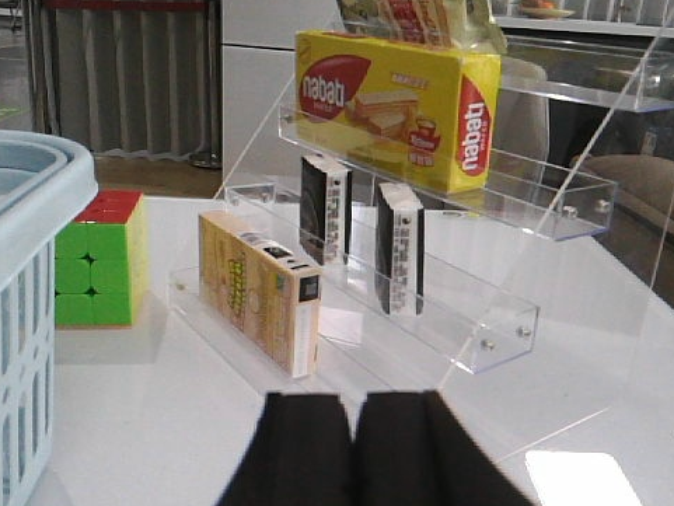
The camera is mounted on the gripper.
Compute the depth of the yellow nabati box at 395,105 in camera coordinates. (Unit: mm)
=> 496 millimetres.
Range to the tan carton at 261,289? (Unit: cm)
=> 51.4 centimetres.
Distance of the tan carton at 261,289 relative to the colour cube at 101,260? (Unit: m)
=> 0.135 metres.
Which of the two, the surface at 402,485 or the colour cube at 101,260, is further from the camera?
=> The colour cube at 101,260.
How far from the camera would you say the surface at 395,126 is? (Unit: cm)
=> 50.1 centimetres.
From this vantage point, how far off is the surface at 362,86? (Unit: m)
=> 0.524 metres.
